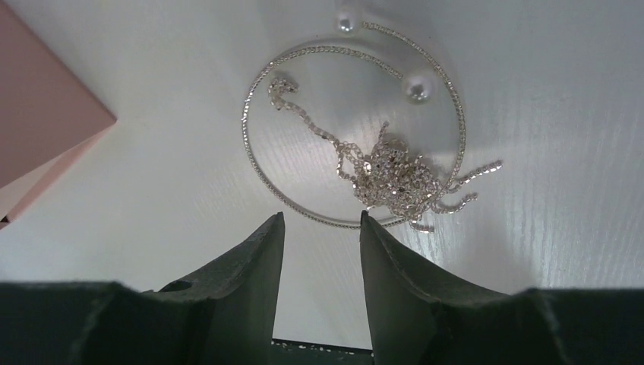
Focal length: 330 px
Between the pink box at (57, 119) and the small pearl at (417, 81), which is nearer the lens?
the small pearl
